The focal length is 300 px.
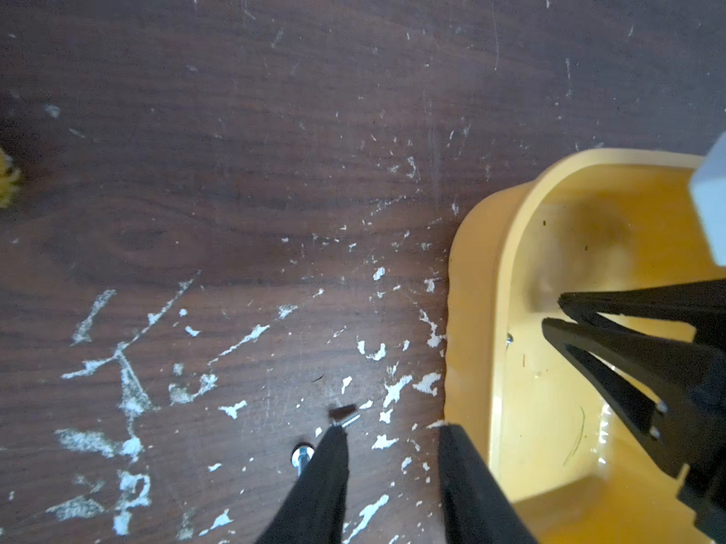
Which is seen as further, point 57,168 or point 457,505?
point 57,168

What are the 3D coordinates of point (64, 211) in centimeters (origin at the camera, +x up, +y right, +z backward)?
(2.3, -12.0, -13.4)

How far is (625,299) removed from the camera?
14.0 centimetres

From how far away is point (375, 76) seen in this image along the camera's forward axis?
0.152 m

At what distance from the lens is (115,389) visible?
0.482 feet

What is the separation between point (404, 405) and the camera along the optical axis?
0.592 feet

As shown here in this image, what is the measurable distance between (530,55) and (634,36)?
85 millimetres

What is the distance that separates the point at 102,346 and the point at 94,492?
0.212 feet

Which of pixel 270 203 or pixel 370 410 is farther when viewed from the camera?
pixel 370 410

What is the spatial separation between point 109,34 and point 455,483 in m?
0.191

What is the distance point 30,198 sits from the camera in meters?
0.131

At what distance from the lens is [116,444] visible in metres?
0.150

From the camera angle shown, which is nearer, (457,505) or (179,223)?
(457,505)

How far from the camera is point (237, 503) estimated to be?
16.6cm

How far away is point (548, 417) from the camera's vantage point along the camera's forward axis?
204mm

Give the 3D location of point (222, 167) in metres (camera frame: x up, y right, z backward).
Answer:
(0.044, -0.063, -0.144)

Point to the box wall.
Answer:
(474, 329)

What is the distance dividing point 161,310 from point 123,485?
0.261 feet
